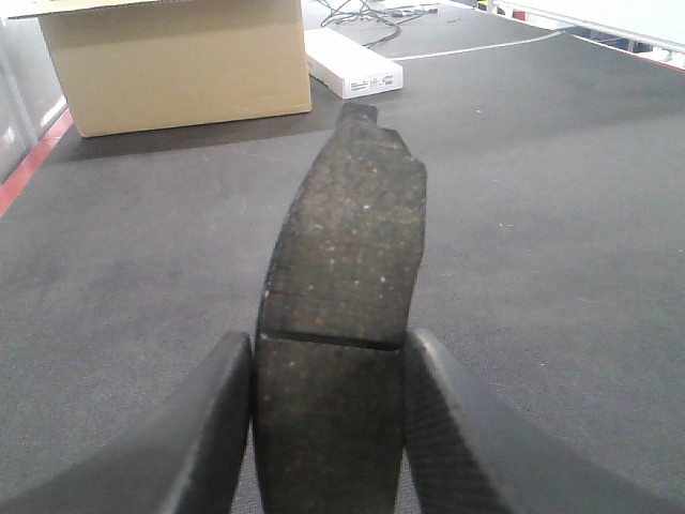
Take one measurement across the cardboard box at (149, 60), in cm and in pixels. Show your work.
Actual size ≈ 43.2 cm
Opposite edges: (56, 71), (304, 43)
Size in pixels = √((304 − 56)² + (71 − 43)²) = 250 px
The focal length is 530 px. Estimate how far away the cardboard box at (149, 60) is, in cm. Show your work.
Depth = focal length × actual size ÷ size in pixels = 530 × 43.2 ÷ 250 = 91.6 cm
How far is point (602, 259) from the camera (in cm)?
54.0
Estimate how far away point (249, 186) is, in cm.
76.4
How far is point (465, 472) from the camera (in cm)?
7.5
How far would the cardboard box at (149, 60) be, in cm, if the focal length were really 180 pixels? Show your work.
Depth = focal length × actual size ÷ size in pixels = 180 × 43.2 ÷ 250 = 31.1 cm
